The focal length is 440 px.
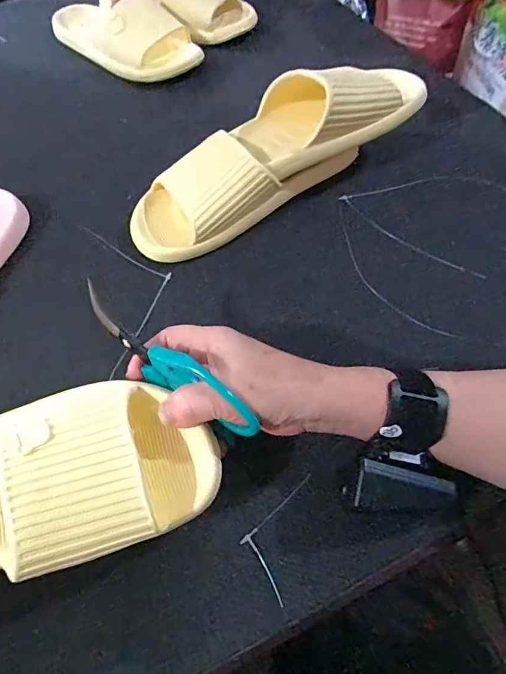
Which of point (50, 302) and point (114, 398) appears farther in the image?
point (50, 302)

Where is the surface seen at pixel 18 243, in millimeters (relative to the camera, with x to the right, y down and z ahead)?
(-239, -95, 431)

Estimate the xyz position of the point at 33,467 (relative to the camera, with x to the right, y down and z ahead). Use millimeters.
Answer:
(-122, 72, 232)

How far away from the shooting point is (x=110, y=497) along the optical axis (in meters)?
0.240

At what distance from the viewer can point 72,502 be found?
232 mm

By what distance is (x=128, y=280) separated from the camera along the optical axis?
0.427m

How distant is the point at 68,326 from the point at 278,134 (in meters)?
0.286

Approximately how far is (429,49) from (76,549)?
28.67 inches

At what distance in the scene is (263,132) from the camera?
464 mm

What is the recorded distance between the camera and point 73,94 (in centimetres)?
65.6

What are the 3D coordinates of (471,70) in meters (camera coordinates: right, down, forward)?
(0.293, -0.361, 0.633)

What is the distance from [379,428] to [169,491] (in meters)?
0.138

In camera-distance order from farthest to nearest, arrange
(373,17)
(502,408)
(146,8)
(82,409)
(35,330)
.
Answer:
(373,17) > (146,8) > (35,330) > (502,408) > (82,409)

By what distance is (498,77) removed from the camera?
57.9 centimetres

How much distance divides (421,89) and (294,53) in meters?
0.252

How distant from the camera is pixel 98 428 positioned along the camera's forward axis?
255mm

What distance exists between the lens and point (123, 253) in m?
0.431

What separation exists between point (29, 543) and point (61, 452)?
0.160 feet

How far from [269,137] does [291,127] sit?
0.025 m

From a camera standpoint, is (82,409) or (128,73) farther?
(128,73)

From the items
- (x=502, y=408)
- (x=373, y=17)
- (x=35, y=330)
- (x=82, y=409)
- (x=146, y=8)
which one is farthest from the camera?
(x=373, y=17)

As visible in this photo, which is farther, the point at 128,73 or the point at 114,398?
the point at 128,73

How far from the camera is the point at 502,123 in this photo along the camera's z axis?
0.558 m
